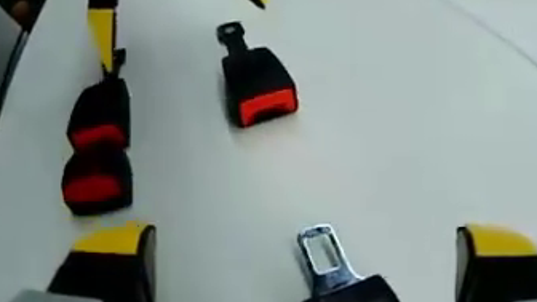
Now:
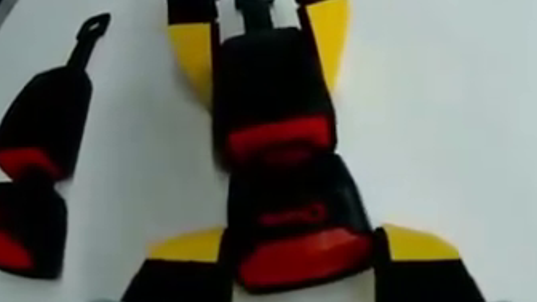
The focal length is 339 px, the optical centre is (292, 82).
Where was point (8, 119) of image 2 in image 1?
[77, 110]
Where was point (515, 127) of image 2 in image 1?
[402, 85]
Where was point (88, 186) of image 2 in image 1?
[142, 150]
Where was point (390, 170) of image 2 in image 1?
[326, 113]
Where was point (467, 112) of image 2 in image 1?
[370, 81]
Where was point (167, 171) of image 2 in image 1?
[196, 132]
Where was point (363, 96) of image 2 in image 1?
[306, 79]
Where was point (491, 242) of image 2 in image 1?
[392, 142]
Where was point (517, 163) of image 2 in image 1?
[404, 103]
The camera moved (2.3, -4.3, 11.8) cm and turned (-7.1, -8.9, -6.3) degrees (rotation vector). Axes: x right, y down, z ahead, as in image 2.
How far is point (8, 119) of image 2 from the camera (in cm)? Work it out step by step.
Same point in image 1: (77, 110)
Lens distortion: too large to triangulate
Depth by eye ≈ 13.9 cm
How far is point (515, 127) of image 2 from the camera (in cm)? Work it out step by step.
Same point in image 1: (402, 85)
Lens distortion: too large to triangulate
Depth by eye ≈ 15.2 cm
